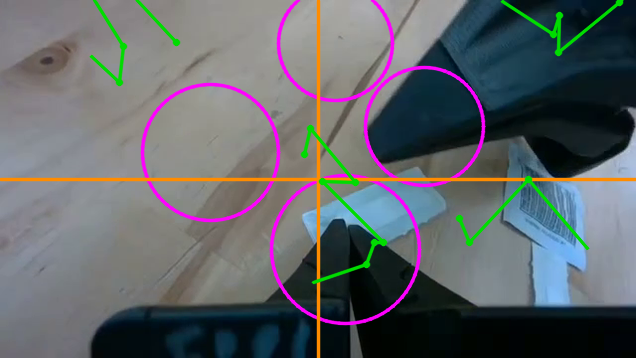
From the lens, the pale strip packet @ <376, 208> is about 121 mm away.
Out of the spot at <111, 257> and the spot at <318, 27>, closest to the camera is the spot at <111, 257>.
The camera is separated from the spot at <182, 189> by 95 mm.
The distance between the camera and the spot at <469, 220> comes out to 139 mm.
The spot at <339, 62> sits 140 mm from the camera.
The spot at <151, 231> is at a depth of 87 mm.
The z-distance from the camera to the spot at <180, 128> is 101 mm.
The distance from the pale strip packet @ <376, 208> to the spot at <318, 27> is 84 mm.
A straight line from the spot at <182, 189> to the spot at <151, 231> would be 15 mm long.
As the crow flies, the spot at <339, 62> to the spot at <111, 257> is 111 mm.
